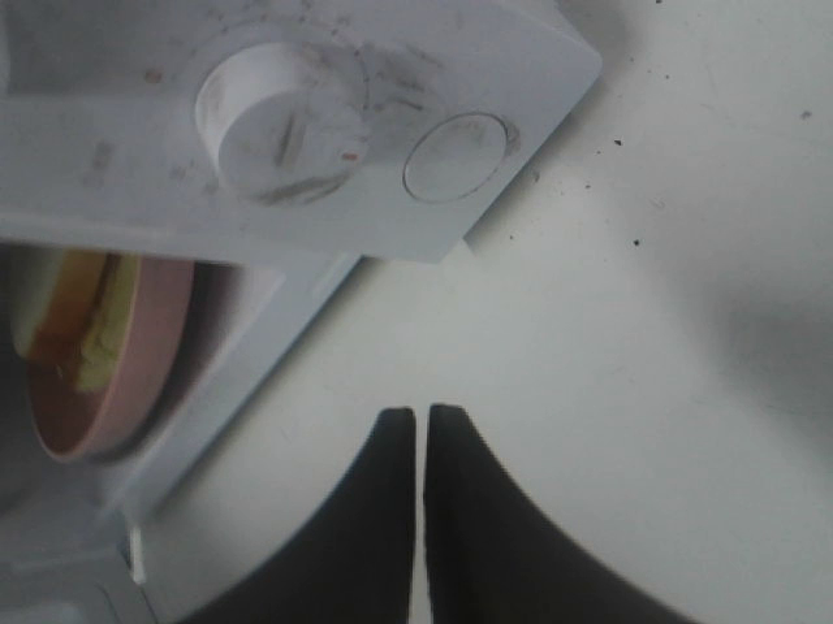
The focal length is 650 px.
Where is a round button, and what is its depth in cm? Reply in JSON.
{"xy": [456, 155], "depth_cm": 19.7}
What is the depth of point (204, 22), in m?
0.133
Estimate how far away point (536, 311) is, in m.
0.230
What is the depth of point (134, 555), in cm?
48.3
